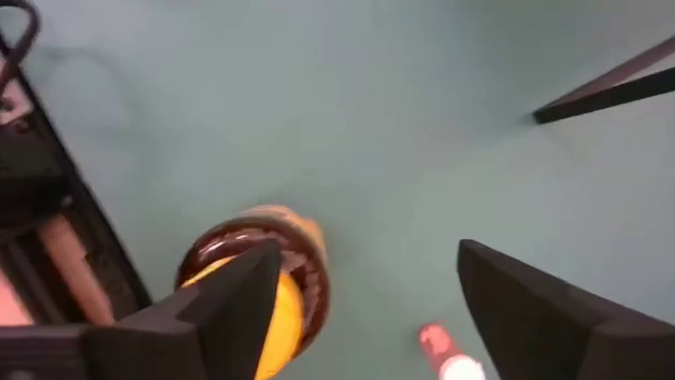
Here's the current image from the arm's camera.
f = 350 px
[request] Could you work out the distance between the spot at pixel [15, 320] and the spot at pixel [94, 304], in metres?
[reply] Close to 0.041 metres.
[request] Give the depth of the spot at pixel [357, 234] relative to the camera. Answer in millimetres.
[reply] It's about 252 millimetres away.
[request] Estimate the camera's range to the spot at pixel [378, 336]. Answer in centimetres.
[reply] 25.5 centimetres or so.
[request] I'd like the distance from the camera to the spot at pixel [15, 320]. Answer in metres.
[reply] Looks like 0.223 metres.
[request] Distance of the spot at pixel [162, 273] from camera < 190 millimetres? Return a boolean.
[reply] false
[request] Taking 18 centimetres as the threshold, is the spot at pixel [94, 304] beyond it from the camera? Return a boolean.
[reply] true
